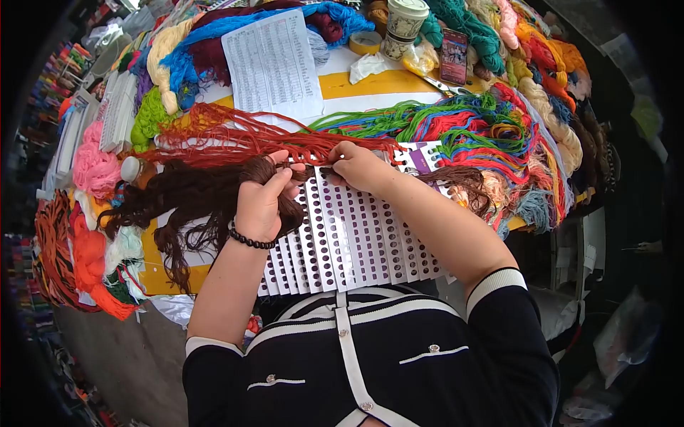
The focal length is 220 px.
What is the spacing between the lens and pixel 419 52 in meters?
0.402

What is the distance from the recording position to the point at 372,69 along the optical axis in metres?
0.453

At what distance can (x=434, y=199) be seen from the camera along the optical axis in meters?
0.281

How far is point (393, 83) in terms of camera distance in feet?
1.500

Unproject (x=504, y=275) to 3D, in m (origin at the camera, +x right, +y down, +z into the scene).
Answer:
(0.226, 0.083, 0.231)

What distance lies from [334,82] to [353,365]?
1.781 feet

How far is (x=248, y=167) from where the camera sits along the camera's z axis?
0.301 metres

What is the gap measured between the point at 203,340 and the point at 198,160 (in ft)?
1.313

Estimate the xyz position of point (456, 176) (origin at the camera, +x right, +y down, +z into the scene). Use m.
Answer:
(0.218, -0.071, 0.363)

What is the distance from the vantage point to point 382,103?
1.483 ft

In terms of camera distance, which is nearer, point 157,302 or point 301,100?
point 301,100

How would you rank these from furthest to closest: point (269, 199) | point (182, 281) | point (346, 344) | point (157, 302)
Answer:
point (157, 302)
point (182, 281)
point (269, 199)
point (346, 344)

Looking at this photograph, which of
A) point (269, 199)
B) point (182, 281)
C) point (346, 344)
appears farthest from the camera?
point (182, 281)

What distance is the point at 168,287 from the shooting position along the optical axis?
0.409 metres

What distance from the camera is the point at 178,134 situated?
45.0cm

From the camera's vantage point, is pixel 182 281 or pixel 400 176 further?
pixel 182 281

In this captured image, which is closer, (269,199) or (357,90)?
(269,199)

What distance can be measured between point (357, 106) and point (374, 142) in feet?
0.408

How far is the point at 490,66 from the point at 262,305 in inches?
33.29

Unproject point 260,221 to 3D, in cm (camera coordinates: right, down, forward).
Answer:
(-10.4, 0.8, 28.2)

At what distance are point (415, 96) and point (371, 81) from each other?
111 mm

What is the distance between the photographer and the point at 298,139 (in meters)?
0.427

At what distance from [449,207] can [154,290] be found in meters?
0.688
